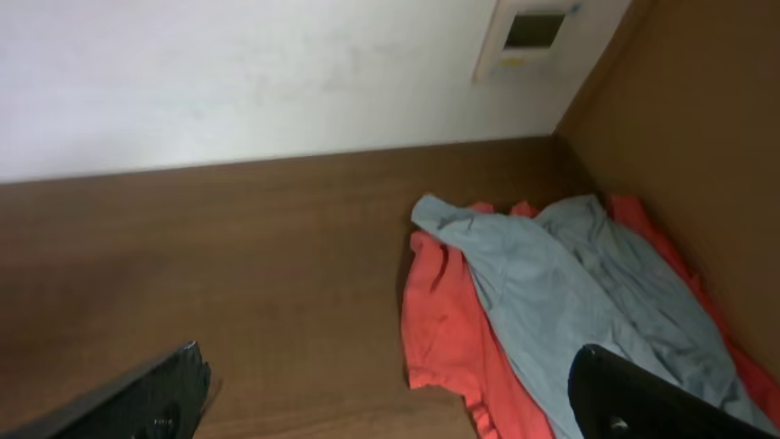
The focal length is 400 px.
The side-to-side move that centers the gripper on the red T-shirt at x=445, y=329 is 2.8 in right.
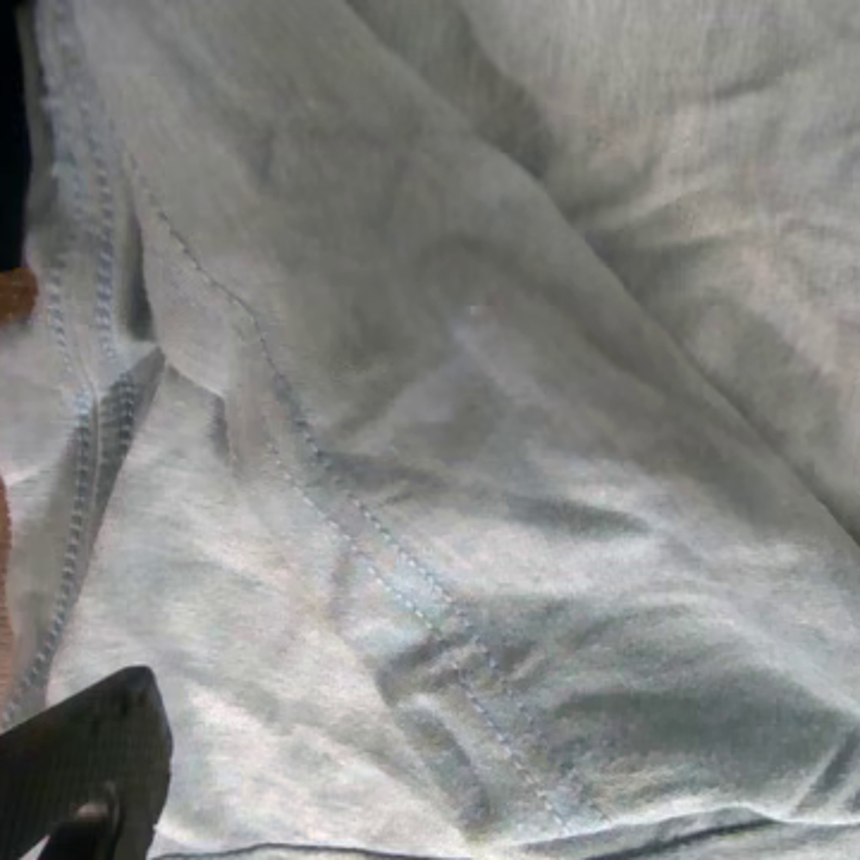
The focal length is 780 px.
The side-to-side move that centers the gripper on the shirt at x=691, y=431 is 1.0 in right.
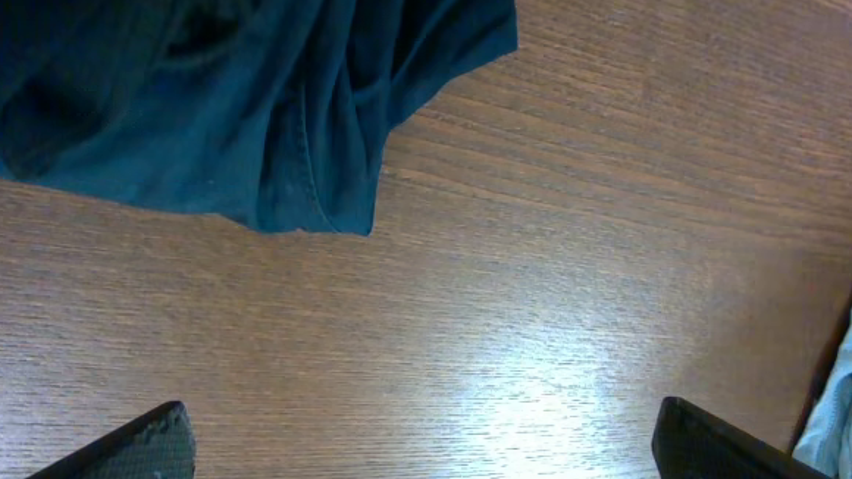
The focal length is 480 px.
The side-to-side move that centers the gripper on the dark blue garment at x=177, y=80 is 2.4 in left.
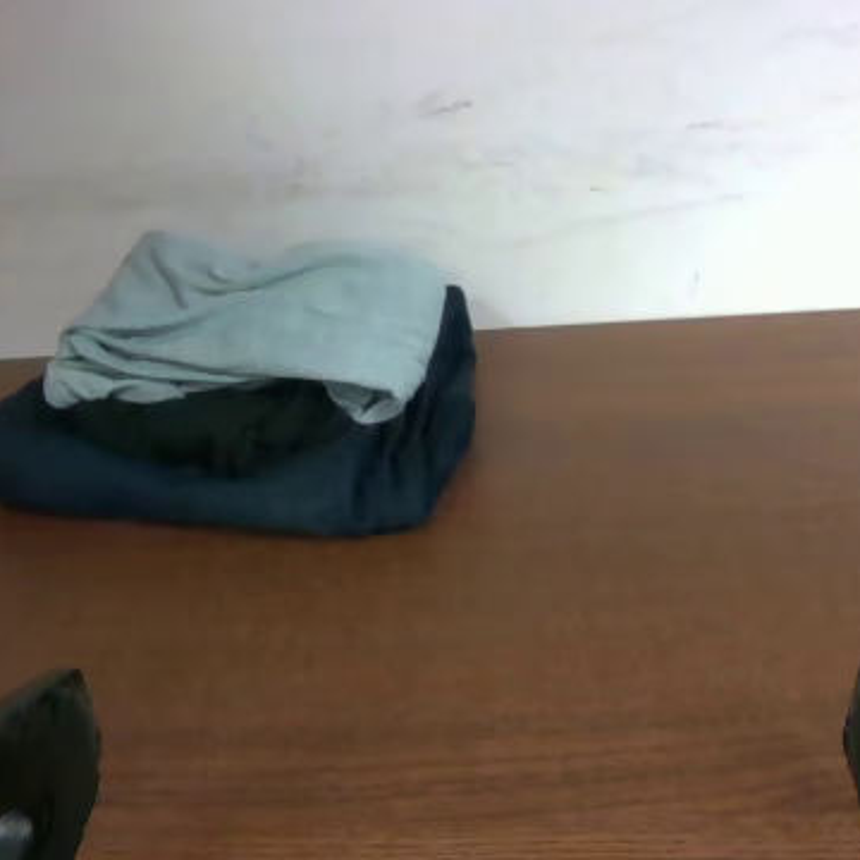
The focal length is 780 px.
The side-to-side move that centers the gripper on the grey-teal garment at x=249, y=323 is 5.1 in left.
